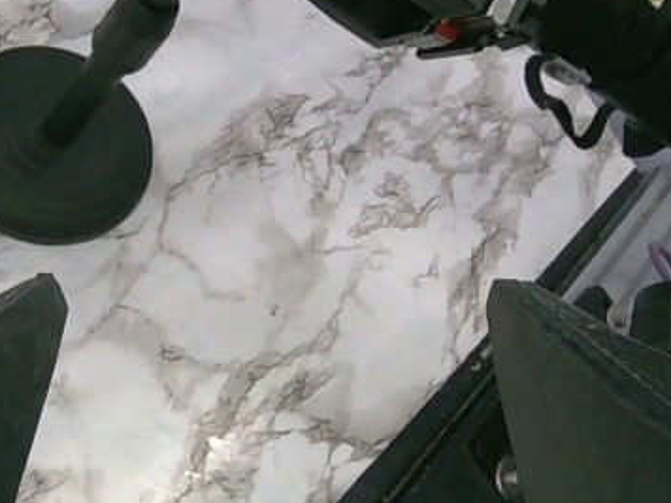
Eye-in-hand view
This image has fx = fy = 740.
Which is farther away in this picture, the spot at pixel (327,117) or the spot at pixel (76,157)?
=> the spot at pixel (327,117)
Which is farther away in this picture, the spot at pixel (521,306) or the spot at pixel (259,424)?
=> the spot at pixel (259,424)
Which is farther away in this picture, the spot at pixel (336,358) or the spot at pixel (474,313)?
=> the spot at pixel (474,313)
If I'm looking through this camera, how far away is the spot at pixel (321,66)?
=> around 51.2 cm
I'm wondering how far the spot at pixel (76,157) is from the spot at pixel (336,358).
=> around 19.1 cm
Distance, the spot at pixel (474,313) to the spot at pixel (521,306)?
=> around 40.4 cm
